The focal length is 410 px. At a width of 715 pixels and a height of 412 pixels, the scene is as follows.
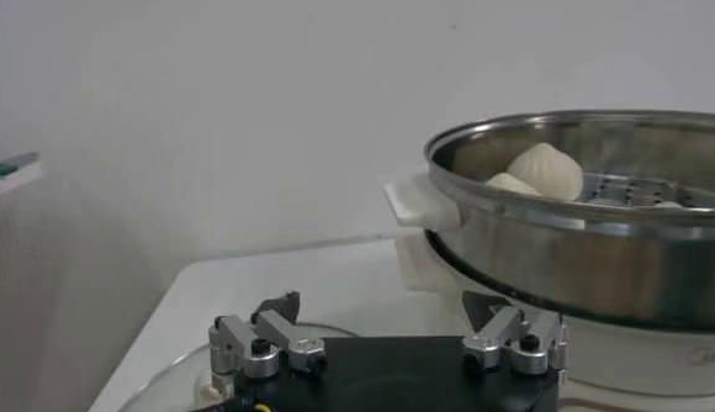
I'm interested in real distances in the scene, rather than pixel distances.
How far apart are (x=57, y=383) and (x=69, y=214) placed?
1.183 feet

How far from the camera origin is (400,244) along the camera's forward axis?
0.385m

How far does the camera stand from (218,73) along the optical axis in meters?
0.585

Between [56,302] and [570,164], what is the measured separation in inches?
32.53

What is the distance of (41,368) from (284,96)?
2.244 feet

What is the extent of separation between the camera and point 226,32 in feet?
1.855

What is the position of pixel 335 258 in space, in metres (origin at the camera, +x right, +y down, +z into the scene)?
(-0.034, 0.083, 0.643)

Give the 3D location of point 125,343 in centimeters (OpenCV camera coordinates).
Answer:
(-42.7, 25.2, 74.4)

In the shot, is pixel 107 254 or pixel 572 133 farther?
pixel 107 254

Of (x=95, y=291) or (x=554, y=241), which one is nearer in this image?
(x=554, y=241)

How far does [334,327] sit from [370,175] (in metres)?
0.267

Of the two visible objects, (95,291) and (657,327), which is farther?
(95,291)

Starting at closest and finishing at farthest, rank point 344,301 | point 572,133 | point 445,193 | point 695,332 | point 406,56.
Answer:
point 695,332, point 445,193, point 572,133, point 344,301, point 406,56

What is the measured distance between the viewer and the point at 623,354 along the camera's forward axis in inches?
9.55

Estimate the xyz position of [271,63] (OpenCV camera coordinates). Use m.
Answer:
(-0.124, -0.206, 0.585)

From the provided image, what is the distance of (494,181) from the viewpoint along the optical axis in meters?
0.356

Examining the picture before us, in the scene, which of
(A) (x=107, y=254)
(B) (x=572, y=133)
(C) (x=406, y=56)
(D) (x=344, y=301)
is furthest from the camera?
(A) (x=107, y=254)

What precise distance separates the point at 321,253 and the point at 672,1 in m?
0.650

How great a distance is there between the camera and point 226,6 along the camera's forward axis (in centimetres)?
55.2

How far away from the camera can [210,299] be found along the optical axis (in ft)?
1.855

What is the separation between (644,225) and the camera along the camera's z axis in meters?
0.208

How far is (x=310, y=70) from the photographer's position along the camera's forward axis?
592 mm

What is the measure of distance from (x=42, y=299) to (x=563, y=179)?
831 millimetres
